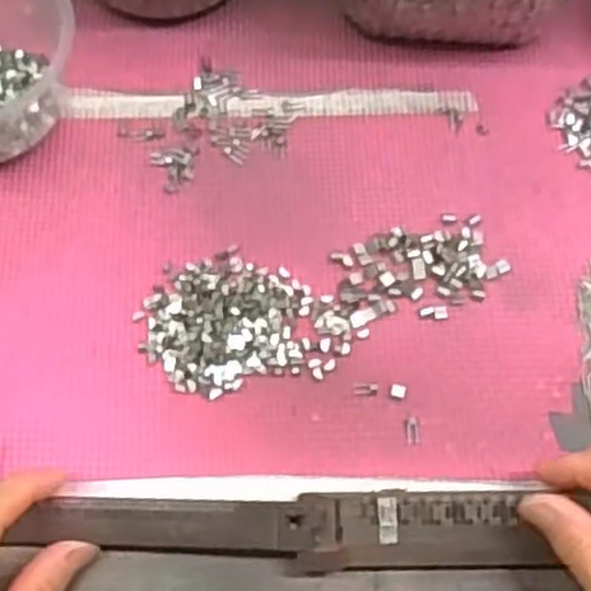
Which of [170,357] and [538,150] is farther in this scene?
[538,150]

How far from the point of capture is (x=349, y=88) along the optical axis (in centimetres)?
49.6

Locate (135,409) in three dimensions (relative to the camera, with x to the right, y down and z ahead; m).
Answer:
(-0.076, 0.054, 0.410)

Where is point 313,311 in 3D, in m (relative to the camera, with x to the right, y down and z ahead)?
(0.009, 0.008, 0.431)

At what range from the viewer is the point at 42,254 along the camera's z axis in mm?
448

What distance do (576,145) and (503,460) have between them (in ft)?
0.60

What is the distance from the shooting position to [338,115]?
19.17 inches

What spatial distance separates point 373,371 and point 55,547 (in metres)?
0.17

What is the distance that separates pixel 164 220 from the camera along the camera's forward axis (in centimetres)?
45.5

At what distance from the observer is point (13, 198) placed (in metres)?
0.46

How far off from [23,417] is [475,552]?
0.22 metres

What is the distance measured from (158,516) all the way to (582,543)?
17.8 centimetres

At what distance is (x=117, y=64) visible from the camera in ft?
1.63

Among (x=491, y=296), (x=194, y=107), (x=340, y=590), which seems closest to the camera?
(x=340, y=590)

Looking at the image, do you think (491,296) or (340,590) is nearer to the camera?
(340,590)

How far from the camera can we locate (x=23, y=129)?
0.46m

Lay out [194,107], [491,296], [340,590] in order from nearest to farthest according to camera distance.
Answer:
1. [340,590]
2. [491,296]
3. [194,107]

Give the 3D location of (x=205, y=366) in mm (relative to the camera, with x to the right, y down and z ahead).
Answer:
(-43, 34, 416)

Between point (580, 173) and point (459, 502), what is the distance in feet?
0.65

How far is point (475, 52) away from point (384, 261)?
0.487 feet

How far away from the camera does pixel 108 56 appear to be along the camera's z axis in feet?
1.64

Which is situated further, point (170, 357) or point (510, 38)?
point (510, 38)

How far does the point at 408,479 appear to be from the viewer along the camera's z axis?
395 mm
